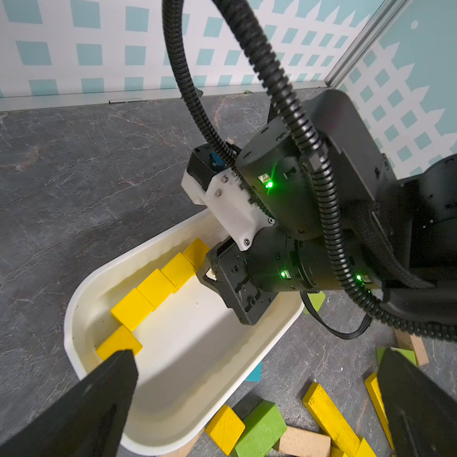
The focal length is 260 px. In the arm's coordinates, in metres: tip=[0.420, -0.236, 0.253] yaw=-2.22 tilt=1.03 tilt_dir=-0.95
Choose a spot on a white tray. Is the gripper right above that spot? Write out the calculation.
White tray: at (199, 354)
Going straight down, the gripper lands at: (160, 366)
Gap right in the picture: about 0.043 m
Gap up in the picture: about 0.011 m
Picture right, in the arm's axes = (cos(yaw), sin(yaw)) = (cos(-2.22), sin(-2.22)) = (-0.605, -0.797)
Picture up, in the arm's axes = (-sin(yaw), cos(yaw)) = (0.797, -0.605)
Move = gap right * picture right + gap up * picture up = 0.043 * (-0.605, -0.797) + 0.011 * (0.797, -0.605) = (-0.017, -0.041) m
Goal = tip + move = (0.420, -0.236) + (-0.017, -0.041) = (0.403, -0.277) m
Distance to move = sqrt((-0.017)^2 + (-0.041)^2) = 0.044 m
Lined up (within 0.02 m)? 0.044 >= 0.02, so no
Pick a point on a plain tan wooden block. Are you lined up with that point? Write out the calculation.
Plain tan wooden block: at (296, 441)
Going straight down, the gripper lands at: (160, 366)
Gap right in the picture: about 0.165 m
Gap up in the picture: about -0.074 m
Picture right, in the arm's axes = (cos(yaw), sin(yaw)) = (cos(-2.22), sin(-2.22)) = (-0.605, -0.797)
Picture up, in the arm's axes = (-sin(yaw), cos(yaw)) = (0.797, -0.605)
Move = gap right * picture right + gap up * picture up = 0.165 * (-0.605, -0.797) + (-0.074) * (0.797, -0.605) = (-0.159, -0.087) m
Goal = tip + move = (0.420, -0.236) + (-0.159, -0.087) = (0.261, -0.323) m
Distance to move = sqrt((-0.159)^2 + (-0.087)^2) = 0.181 m
Lined up (within 0.02 m)? 0.181 >= 0.02, so no
